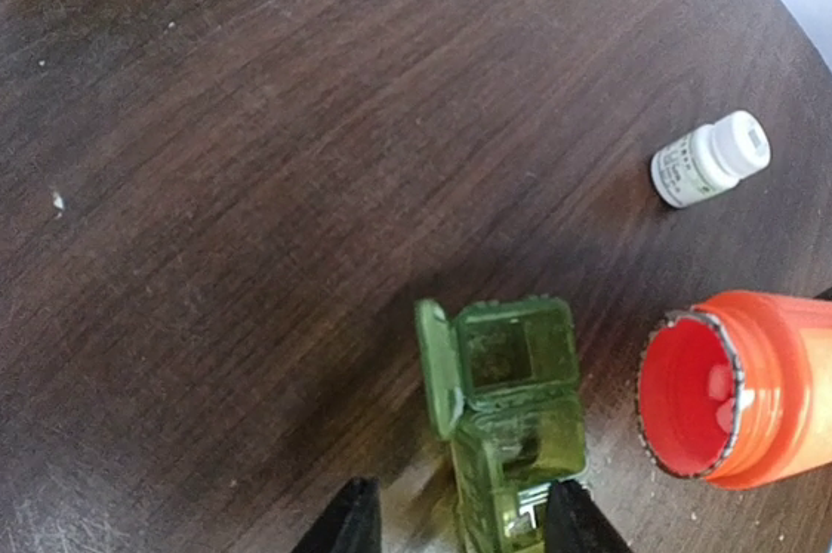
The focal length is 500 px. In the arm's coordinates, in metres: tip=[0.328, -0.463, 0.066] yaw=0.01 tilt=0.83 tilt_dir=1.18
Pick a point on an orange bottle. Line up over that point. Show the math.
Orange bottle: pixel (766, 386)
Spot straight below the gripper: (394, 471)
Error right in the image ≈ 0.057 m
Error up in the image ≈ 0.021 m
Image right, in the arm's axes = (cos(yaw), sin(yaw)) = (cos(0.01), sin(0.01)) = (1.000, 0.010)
Image up, in the arm's axes = (-sin(yaw), cos(yaw)) = (-0.010, 1.000)
Move = error right · image right + error up · image up = 0.057 · (1.000, 0.010) + 0.021 · (-0.010, 1.000) = (0.057, 0.022) m
Goal = tip + move = (0.328, -0.463) + (0.057, 0.022) = (0.385, -0.441) m
Distance to move = √(0.057² + 0.022²) = 0.061 m
Lined up before moving (within 0.02 m)? 0.061 ≥ 0.02, so no
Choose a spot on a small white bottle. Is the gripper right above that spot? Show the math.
Small white bottle: pixel (706, 163)
Spot straight below the gripper: (394, 471)
Error right in the image ≈ 0.115 m
Error up in the image ≈ 0.113 m
Image right, in the arm's axes = (cos(yaw), sin(yaw)) = (cos(0.01), sin(0.01)) = (1.000, 0.010)
Image up, in the arm's axes = (-sin(yaw), cos(yaw)) = (-0.010, 1.000)
Move = error right · image right + error up · image up = 0.115 · (1.000, 0.010) + 0.113 · (-0.010, 1.000) = (0.114, 0.114) m
Goal = tip + move = (0.328, -0.463) + (0.114, 0.114) = (0.442, -0.349) m
Distance to move = √(0.114² + 0.114²) = 0.161 m
Lined up (within 0.02 m)? 0.161 ≥ 0.02, so no
